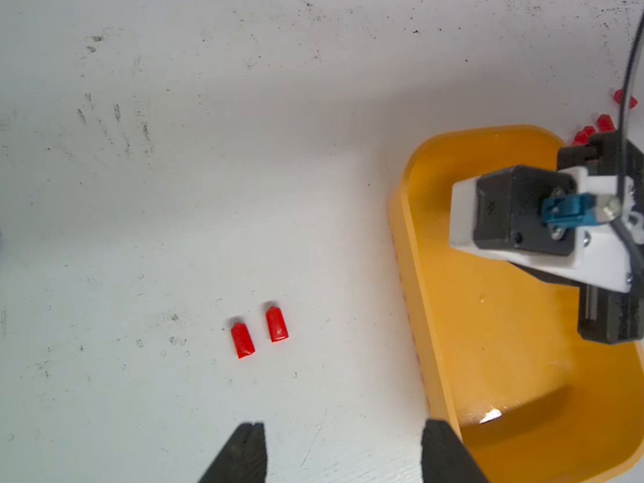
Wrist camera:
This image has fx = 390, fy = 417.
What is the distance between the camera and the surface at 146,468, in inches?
11 inches
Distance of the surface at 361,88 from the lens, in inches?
14 inches
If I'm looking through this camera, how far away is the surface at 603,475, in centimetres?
26 centimetres
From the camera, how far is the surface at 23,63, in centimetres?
31 centimetres
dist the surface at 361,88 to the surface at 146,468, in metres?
0.33 metres
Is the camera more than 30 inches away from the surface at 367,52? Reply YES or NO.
NO
